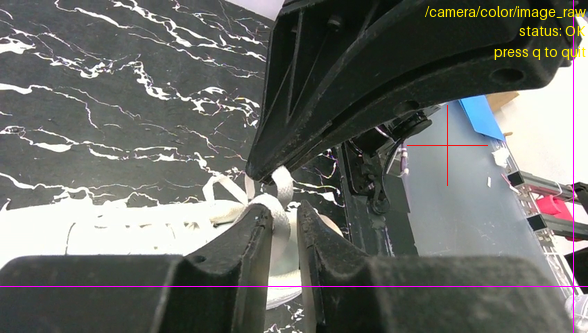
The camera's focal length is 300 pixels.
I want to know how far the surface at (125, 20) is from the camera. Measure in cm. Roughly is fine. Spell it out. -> forty centimetres
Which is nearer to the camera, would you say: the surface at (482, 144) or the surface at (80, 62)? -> the surface at (80, 62)
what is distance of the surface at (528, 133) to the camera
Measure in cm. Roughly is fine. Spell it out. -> one hundred ninety-nine centimetres
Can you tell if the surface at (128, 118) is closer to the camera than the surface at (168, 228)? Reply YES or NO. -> NO
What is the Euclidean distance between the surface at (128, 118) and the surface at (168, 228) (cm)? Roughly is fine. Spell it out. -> nineteen centimetres
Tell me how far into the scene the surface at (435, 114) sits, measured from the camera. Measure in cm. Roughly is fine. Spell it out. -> sixty-eight centimetres
